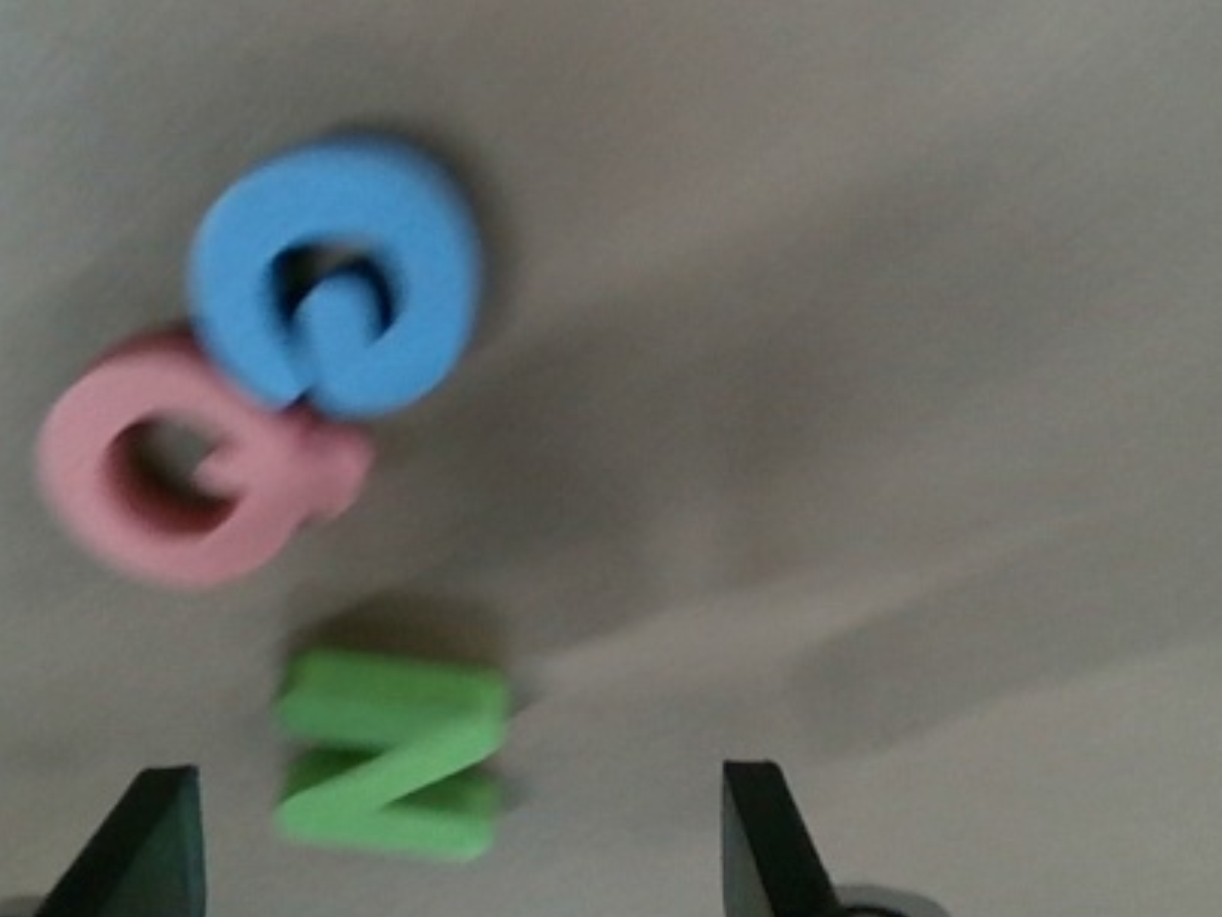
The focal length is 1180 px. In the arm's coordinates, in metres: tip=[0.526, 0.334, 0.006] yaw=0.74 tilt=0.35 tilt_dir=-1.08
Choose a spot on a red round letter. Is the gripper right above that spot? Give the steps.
Red round letter: pixel (182, 461)
Where the gripper would land: (463, 782)
Gap right in the picture ≈ -0.035 m
Gap up in the picture ≈ 0.049 m
Picture right, in the arm's axes = (cos(yaw), sin(yaw)) = (cos(0.74), sin(0.74)) = (0.738, 0.674)
Picture up, in the arm's axes = (-sin(yaw), cos(yaw)) = (-0.674, 0.738)
Move = gap right · picture right + gap up · picture up = -0.035 · (0.738, 0.674) + 0.049 · (-0.674, 0.738) = (-0.059, 0.013) m
Goal = tip + move = (0.526, 0.334) + (-0.059, 0.013) = (0.467, 0.347) m
Length of the move = √((-0.059)² + 0.013²) = 0.060 m
Lined up (within 0.02 m)? 0.060 ≥ 0.02, so no
